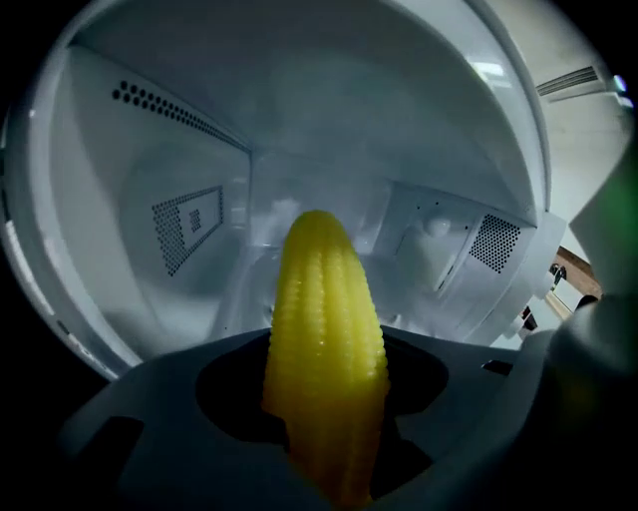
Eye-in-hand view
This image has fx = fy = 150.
Which is farther away in this picture, the point at <405, 317> or the point at <461, 255>?
Answer:
the point at <405, 317>
Which is farther away in this picture, the point at <404, 229> or the point at <376, 208>?
Answer:
the point at <376, 208>
Which is farther away in this picture, the point at <333, 189> or the point at <442, 224>?
Answer:
the point at <333, 189>
Can you tell if the point at <431, 284> is more than 0.3 m away from the camera? True or false?
Answer:
false
Now find how far the point at <405, 317> is from the point at <442, 224>. (in m)
Answer:
0.15 m
